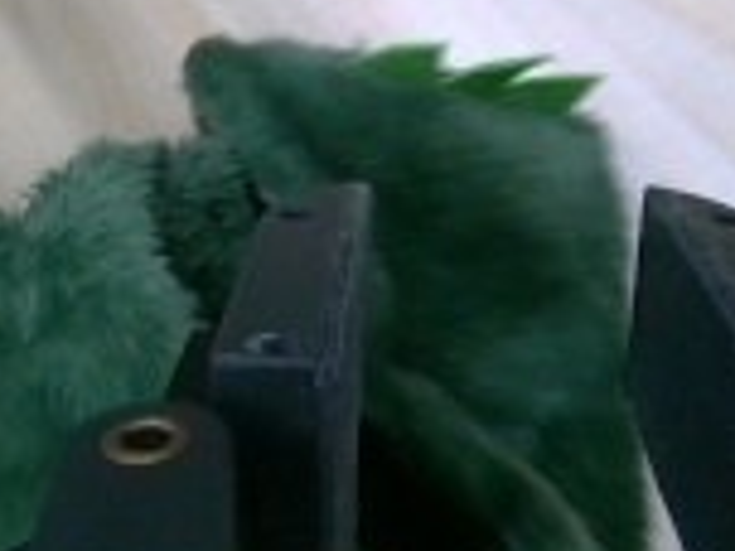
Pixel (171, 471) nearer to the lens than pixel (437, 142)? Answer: yes
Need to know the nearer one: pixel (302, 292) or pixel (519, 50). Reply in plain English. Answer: Pixel (302, 292), I think.
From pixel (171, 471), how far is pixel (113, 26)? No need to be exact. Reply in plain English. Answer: Roughly 18 centimetres.
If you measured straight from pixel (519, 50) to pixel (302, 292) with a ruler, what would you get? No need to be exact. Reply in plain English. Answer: Looks like 15 centimetres.
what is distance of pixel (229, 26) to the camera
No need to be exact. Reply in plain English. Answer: Its depth is about 22 centimetres.
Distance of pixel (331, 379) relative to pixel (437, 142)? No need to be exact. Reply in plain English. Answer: Around 10 centimetres, point to point.
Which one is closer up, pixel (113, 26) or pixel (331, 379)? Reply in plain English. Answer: The nearer one is pixel (331, 379).
